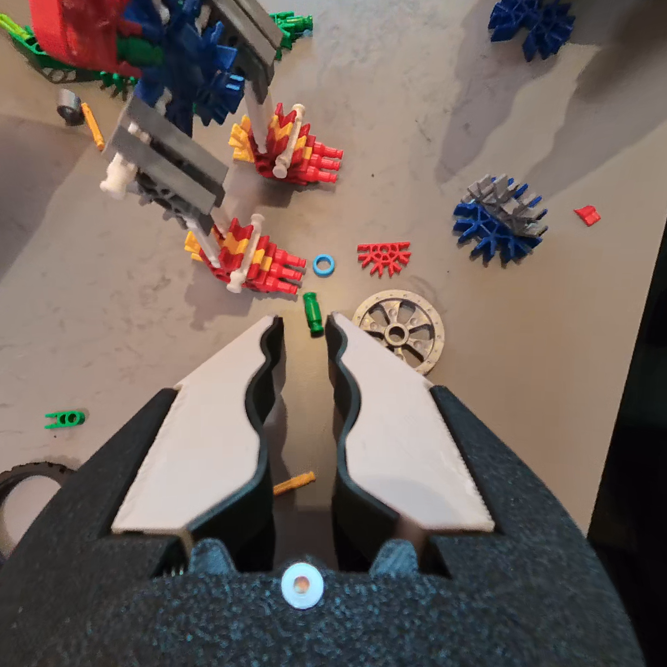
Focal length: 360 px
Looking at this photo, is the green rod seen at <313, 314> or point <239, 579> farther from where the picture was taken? The green rod seen at <313, 314>.
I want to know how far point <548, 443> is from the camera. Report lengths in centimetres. ~15 cm.
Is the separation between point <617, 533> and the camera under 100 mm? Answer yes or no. No.
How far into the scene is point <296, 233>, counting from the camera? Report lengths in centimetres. ~16 cm.
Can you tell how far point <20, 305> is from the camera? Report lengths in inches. ~6 in.
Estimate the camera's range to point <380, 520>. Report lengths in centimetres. ~7 cm.
